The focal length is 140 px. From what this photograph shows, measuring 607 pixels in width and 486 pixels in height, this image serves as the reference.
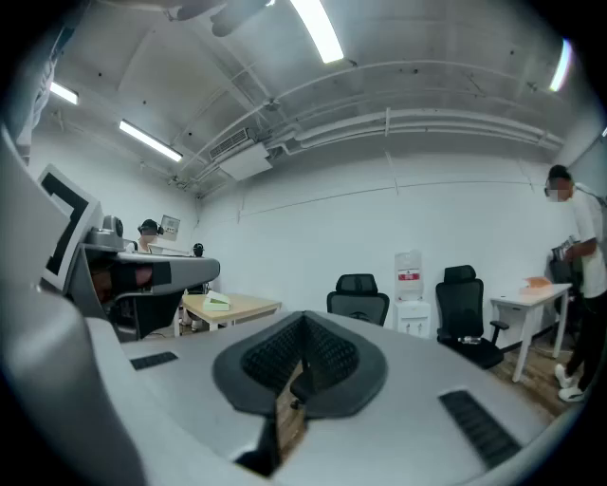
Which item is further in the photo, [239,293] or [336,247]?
[239,293]

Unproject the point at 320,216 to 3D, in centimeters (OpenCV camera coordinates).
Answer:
(21.8, -33.7, 185.0)

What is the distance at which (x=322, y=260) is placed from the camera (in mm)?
1706

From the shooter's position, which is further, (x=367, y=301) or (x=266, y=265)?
(x=266, y=265)

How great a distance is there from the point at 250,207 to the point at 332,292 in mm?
2032

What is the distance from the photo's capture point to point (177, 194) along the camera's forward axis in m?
2.823

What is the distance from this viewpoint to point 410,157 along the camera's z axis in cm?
148.6

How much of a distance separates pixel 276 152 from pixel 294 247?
149.7 centimetres

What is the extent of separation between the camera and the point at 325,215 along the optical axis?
1.818m

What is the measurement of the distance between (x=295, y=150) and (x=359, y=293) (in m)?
1.944

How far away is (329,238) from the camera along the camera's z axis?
1731mm

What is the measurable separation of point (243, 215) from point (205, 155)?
151.9 cm

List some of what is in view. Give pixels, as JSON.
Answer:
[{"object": "water dispenser", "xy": [410, 284]}]

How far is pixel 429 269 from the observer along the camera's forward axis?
3.940 feet

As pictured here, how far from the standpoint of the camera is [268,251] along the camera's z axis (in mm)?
2077

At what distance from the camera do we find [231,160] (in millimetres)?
2005

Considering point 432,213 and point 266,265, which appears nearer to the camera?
point 432,213

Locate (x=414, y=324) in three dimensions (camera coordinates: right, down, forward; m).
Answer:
(0.948, 0.692, 0.945)
